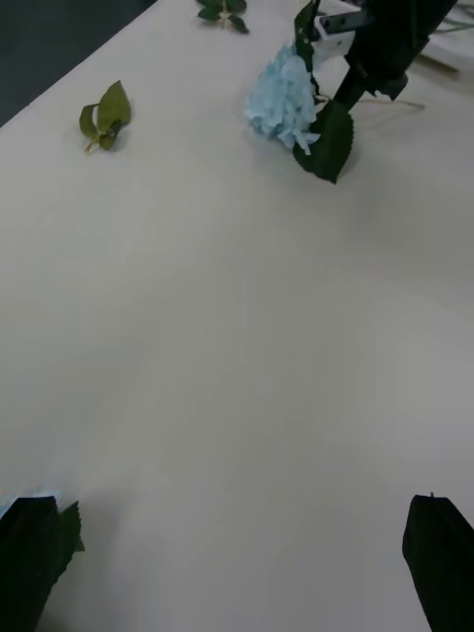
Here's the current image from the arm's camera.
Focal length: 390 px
(1) Between point (378,117) and point (28,515), which is nearer the lens?
Solution: point (28,515)
(2) How far is point (246,118) to point (382,234)?
Solution: 26.0 cm
(3) Find the depth of point (246,118).
Solution: 56.1 cm
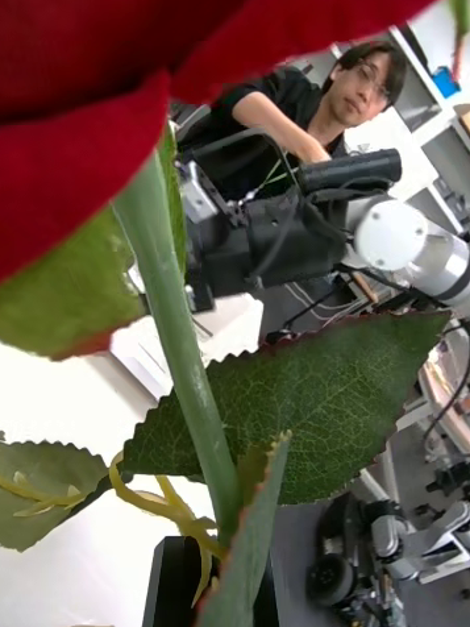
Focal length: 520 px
(4) Between point (207,257) and point (454,509), which is nearer the lens?
Solution: point (207,257)
(5) How far is point (207,257) to point (416,472)?
Solution: 396.6 cm
(6) Find the depth of point (75,423).
Solution: 56.1 cm
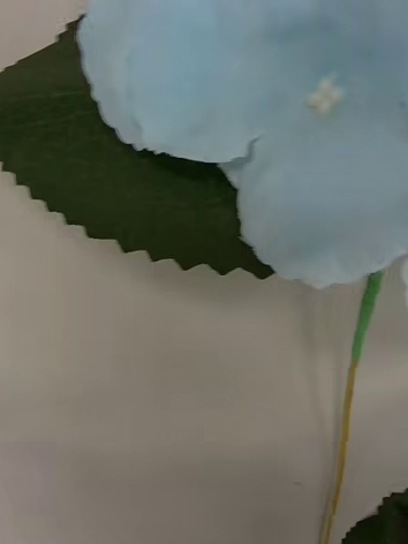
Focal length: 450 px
(7) Between point (372,380) and point (84,274), which is nearer the lens?
Solution: point (84,274)
(8) How far is point (257,208) to point (372,380)?
Solution: 13.3 cm
(9) Find the depth of point (175,444).
Solution: 18.0 cm
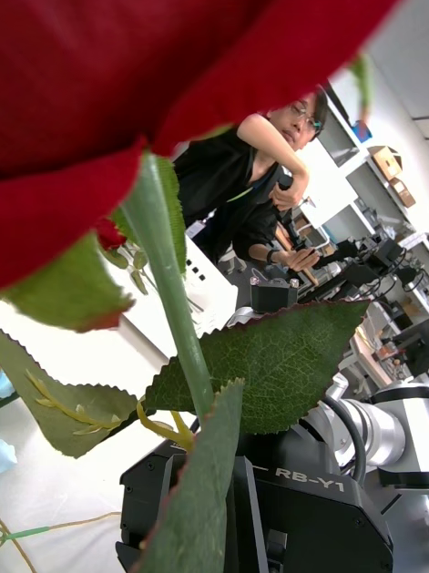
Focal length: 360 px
(10) Between point (87,541) and point (125,325), which is nearer the lens?
Solution: point (87,541)
(11) How far is point (87,541) to point (197,330)?
Solution: 47.2 cm
(12) Find the depth of point (128,260).
Solution: 78.1 cm
